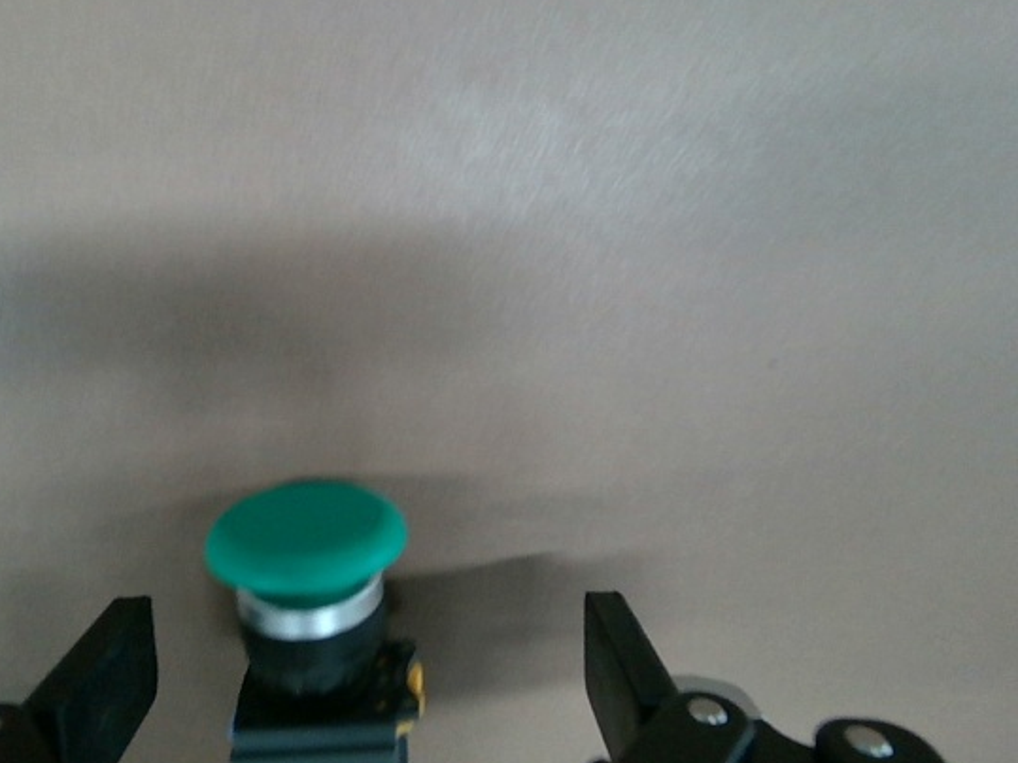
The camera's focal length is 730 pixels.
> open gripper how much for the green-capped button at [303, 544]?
3.8 centimeters.
